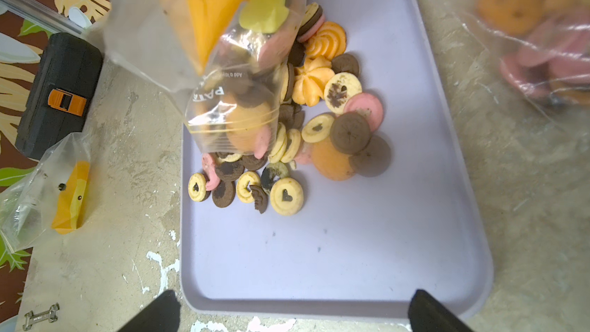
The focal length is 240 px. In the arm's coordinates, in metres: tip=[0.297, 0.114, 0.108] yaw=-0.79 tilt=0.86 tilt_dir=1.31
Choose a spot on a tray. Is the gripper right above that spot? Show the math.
Tray: at (384, 236)
Going straight down, the gripper lands at: (359, 273)
Gap right in the picture ~ 0.020 m
Gap up in the picture ~ 0.026 m
Picture right, in the arm's axes = (cos(yaw), sin(yaw)) = (cos(-0.79), sin(-0.79)) = (0.704, -0.710)
Picture up, in the arm's axes = (-sin(yaw), cos(yaw)) = (0.710, 0.704)
Move = gap right * picture right + gap up * picture up = 0.020 * (0.704, -0.710) + 0.026 * (0.710, 0.704) = (0.033, 0.004) m
New position = tip + move = (0.297, 0.114) + (0.033, 0.004) = (0.330, 0.118) m
Length of the move = sqrt(0.033**2 + 0.004**2) = 0.033 m
Lined up (within 0.02 m)? 0.033 >= 0.02, so no
